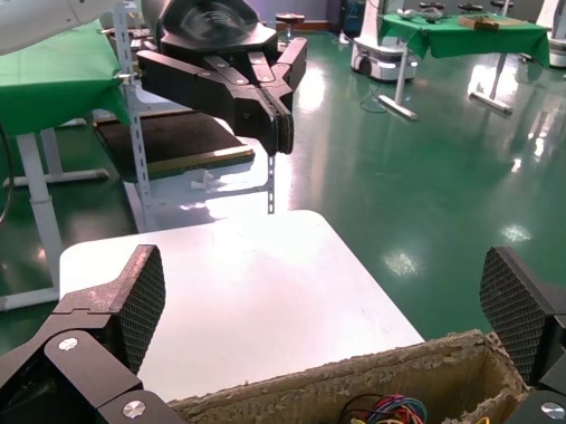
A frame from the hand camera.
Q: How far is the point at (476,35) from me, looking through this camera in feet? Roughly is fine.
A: About 11 ft.
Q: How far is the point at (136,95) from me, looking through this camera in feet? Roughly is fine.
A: About 5 ft.
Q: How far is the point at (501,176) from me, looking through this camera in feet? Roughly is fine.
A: About 10 ft.
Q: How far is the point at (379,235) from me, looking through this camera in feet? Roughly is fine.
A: About 8 ft.
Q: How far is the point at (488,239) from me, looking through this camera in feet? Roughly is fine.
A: About 8 ft.
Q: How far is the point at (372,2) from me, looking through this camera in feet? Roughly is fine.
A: About 14 ft.
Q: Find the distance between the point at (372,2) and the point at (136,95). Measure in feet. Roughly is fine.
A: About 11 ft.
